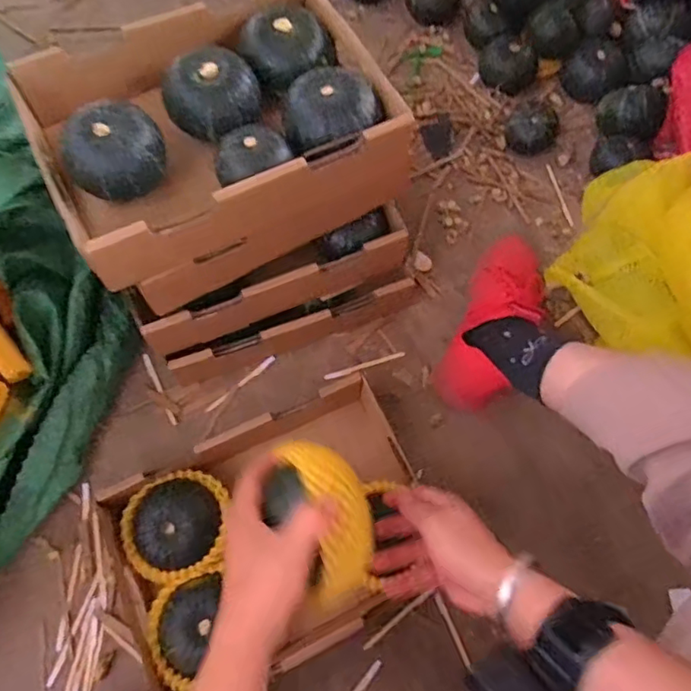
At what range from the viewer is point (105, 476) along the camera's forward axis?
0.635 meters

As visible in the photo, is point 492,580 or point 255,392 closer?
point 492,580

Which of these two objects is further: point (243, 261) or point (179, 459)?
point (179, 459)

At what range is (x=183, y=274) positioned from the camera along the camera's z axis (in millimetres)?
523

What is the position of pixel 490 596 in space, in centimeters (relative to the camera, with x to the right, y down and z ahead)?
(10.4, 17.9, 39.7)

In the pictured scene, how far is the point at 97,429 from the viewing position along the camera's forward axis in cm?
64.8

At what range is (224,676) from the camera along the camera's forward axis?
32.0 cm

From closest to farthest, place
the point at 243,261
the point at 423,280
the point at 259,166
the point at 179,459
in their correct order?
the point at 259,166 < the point at 243,261 < the point at 179,459 < the point at 423,280

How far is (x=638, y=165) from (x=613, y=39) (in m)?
0.279

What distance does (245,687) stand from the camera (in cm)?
31.6

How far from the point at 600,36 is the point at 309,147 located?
2.119ft

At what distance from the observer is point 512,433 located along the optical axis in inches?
26.34

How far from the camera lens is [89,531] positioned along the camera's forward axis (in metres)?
0.615

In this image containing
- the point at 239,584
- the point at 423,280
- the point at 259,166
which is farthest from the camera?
the point at 423,280

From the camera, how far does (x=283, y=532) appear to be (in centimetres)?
37.7

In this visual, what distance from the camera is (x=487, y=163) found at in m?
0.833

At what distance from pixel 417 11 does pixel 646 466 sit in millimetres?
841

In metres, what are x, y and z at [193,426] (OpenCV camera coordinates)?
(-0.183, 0.098, 0.667)

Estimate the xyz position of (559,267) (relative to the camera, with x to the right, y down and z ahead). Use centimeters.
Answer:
(27.8, -10.2, 72.4)

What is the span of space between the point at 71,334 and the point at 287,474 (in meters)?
0.372

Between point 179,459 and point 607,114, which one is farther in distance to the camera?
point 607,114

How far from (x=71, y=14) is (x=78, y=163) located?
25.86 inches

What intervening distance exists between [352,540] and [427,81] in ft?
2.563
